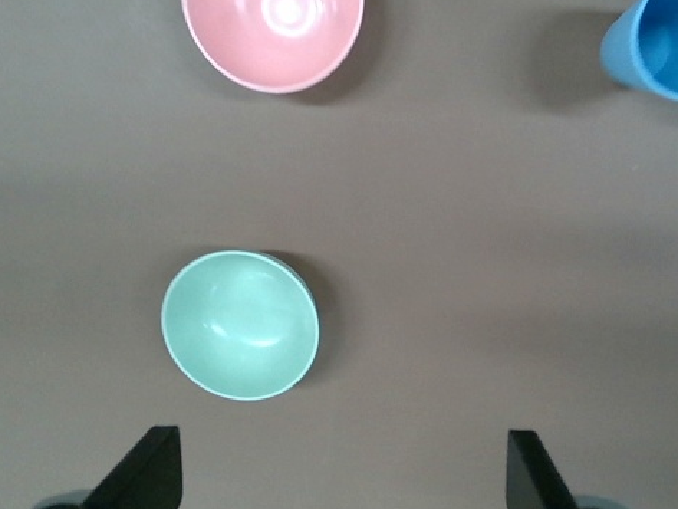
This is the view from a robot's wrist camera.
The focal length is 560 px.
The front-to-back separation from the spot at <519, 171> back to the spot at <0, 432> is fourteen centimetres.
The range from the camera to the spot at <217, 168> is fifty-one centimetres.
The real-world distance between the spot at <147, 383> and the spot at <605, 491> is approximately forty-seven centimetres.
